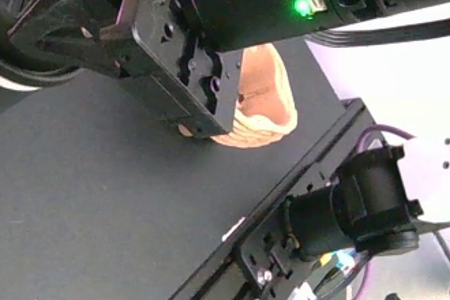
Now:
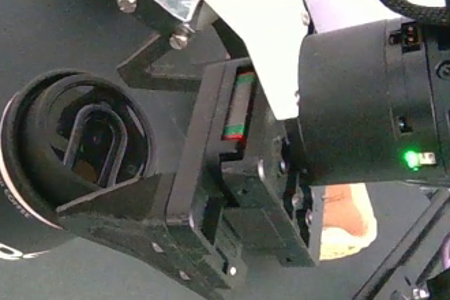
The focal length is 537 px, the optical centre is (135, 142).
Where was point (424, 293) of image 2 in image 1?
[334, 183]
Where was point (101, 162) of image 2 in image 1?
hidden
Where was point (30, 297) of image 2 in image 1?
out of view
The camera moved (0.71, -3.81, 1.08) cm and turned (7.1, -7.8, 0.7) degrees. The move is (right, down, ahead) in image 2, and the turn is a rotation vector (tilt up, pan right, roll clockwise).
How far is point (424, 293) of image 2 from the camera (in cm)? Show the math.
In image 1: (334, 183)
Lens distortion: small
Corrected for the turn = (334, 183) rotated by (-7.1, 7.8, -0.7) degrees = (428, 253)
Parallax in y = 253 - 293 = -40 px
Pixels from centre = 253 - 142 = 111 px
Depth = (focal length × move down - pixels from centre × move ahead) / parallax = (537 × (-3.81) - 111 × 1.08) / (-40) = (-2045.97 - 119.88) / (-40) = -2165.85 / (-40) = 54.1 cm
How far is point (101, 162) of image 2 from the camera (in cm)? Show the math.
In image 1: hidden, so can't triangulate
Depth by eye ≈ 27.1 cm
